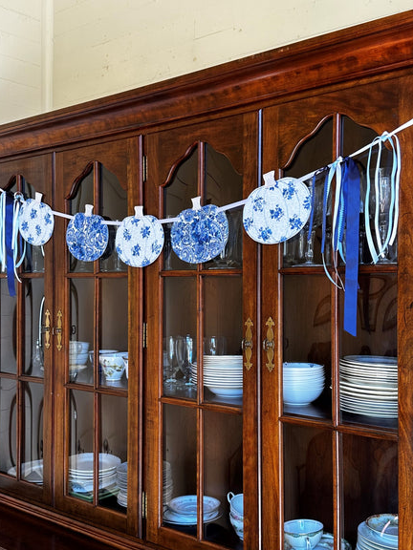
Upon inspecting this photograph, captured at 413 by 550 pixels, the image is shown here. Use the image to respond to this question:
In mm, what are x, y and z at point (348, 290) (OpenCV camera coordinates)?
(292, 33, 1246)

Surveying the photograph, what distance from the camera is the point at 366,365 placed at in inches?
49.3

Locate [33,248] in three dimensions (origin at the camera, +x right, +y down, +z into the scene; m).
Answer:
(-0.57, -0.09, 1.99)

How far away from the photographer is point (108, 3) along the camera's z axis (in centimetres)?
227

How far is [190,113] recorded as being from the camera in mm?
1522

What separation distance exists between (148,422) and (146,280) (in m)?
0.38

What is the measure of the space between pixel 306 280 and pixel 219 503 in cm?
60

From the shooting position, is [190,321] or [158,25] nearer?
[190,321]

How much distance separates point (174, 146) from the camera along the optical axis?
1.58 metres

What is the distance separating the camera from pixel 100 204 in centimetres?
178

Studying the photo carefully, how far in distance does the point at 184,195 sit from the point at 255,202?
0.83 feet

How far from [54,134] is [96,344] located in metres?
0.65

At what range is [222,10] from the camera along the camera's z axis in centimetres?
195

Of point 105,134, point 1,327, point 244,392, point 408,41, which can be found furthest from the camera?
point 1,327

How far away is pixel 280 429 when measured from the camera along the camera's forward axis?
1.35 metres

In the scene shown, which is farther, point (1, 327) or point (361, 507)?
point (1, 327)

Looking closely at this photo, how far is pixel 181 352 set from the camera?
5.16 feet

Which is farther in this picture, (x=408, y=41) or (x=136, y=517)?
(x=136, y=517)

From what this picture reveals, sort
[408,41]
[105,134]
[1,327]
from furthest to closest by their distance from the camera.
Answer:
1. [1,327]
2. [105,134]
3. [408,41]

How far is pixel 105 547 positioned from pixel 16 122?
1.30 metres

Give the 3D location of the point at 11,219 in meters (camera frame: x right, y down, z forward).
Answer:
(-0.66, -0.19, 2.05)

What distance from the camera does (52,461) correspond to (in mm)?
1869

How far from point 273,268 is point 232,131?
0.35 m
